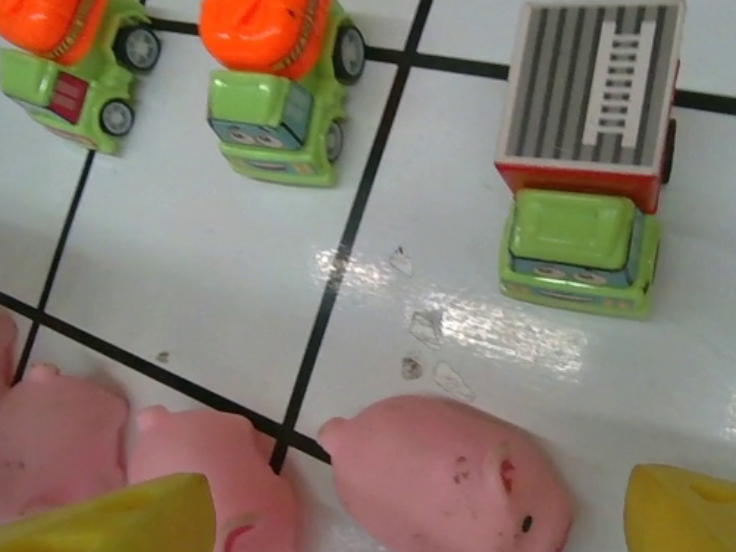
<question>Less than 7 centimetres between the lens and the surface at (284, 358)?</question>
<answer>no</answer>
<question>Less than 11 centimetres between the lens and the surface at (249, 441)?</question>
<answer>no</answer>
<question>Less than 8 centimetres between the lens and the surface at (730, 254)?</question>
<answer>no</answer>
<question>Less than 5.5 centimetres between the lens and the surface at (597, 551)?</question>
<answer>no</answer>
